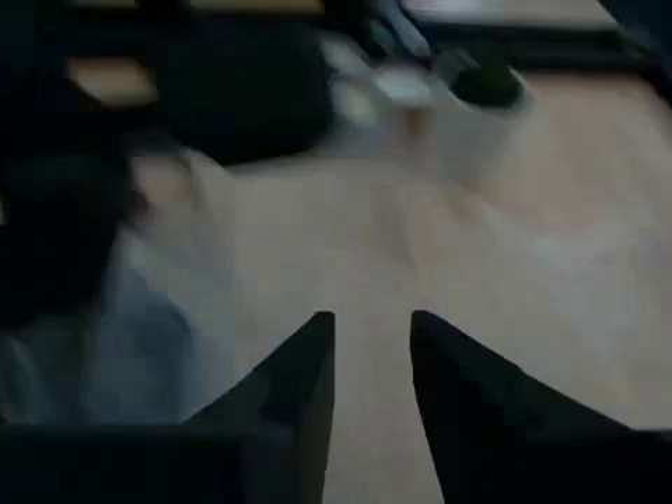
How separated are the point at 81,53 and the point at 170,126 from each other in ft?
1.431

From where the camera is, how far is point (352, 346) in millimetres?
303

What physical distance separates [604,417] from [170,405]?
0.253 m

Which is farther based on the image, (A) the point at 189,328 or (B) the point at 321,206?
(B) the point at 321,206

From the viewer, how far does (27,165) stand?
10.5cm

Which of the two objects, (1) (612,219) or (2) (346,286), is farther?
(1) (612,219)

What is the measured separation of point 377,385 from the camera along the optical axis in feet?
0.951

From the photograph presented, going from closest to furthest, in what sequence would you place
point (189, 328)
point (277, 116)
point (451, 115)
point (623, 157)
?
point (277, 116) < point (189, 328) < point (451, 115) < point (623, 157)

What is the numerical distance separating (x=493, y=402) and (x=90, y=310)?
10.6cm

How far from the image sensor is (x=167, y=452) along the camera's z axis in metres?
0.033

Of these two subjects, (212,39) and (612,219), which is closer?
(212,39)

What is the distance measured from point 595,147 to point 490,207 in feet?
0.530

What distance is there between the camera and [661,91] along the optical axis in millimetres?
534

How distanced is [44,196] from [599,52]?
0.605 m

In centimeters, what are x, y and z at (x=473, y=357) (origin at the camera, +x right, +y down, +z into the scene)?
(2.4, 1.9, 8.0)

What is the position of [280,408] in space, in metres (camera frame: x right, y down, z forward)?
(-0.007, 0.021, 0.060)

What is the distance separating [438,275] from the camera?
1.137 ft

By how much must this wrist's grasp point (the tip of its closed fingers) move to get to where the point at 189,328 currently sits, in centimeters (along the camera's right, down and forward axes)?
(-10.4, 3.1, 18.6)

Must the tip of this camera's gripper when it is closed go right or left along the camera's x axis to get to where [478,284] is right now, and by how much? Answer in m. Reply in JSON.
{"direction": "right", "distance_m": 0.099}

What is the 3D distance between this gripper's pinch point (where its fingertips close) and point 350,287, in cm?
22.1

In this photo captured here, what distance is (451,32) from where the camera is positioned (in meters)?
0.494

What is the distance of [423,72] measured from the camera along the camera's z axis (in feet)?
1.391

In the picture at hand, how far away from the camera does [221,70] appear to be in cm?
9.7

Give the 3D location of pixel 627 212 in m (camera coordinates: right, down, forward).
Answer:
(0.265, -0.036, 0.415)

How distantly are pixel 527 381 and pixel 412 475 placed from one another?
8.61 inches

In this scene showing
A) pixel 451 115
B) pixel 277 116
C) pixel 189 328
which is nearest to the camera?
pixel 277 116

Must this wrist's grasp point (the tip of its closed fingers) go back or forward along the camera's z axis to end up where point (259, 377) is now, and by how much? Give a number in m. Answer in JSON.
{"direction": "back", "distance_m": 0.040}
